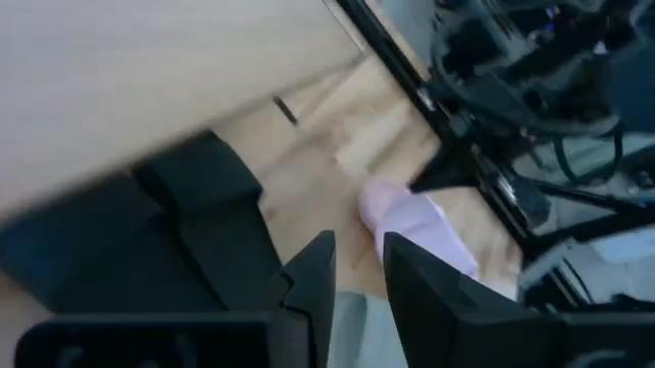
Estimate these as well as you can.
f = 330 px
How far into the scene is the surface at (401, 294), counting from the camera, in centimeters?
The camera is 9 centimeters from the surface at (401, 294).
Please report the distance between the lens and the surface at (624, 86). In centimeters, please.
It's 23 centimeters away.
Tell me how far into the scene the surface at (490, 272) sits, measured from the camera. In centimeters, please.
It's about 67 centimeters away.
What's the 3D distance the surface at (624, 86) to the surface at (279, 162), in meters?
Straight line: 0.36 meters.
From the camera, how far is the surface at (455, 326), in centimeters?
Close to 6 centimeters.
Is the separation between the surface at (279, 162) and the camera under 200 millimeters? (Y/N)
N.
